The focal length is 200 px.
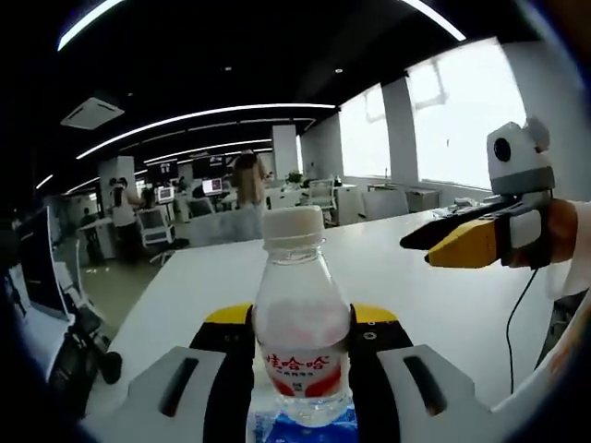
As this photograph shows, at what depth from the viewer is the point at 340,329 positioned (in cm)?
8.1

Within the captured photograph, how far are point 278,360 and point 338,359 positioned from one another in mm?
31

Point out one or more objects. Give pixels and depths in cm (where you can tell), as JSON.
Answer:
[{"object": "water bottle", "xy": [302, 318]}, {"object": "white table", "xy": [406, 277], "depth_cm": 55.8}]

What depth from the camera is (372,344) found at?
0.207 ft

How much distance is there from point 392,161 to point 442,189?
1.103m

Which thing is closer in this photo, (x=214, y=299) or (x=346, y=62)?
(x=214, y=299)

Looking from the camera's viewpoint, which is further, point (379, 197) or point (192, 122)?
point (192, 122)

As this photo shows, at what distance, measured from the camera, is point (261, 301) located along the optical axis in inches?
3.51

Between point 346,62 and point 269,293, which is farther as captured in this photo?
point 346,62

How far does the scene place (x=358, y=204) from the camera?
3.599 m

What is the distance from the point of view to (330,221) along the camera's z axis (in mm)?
3656

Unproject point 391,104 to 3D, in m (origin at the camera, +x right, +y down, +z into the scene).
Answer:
(1.506, -1.900, 2.582)

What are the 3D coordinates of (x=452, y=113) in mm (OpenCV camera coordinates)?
(1902, -1320, 1616)

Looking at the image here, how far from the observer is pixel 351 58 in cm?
225.0

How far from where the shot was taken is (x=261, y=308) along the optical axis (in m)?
0.087

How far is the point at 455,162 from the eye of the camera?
1.807 m

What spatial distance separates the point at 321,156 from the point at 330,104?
184.5 cm

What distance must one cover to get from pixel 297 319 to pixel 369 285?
0.540 m
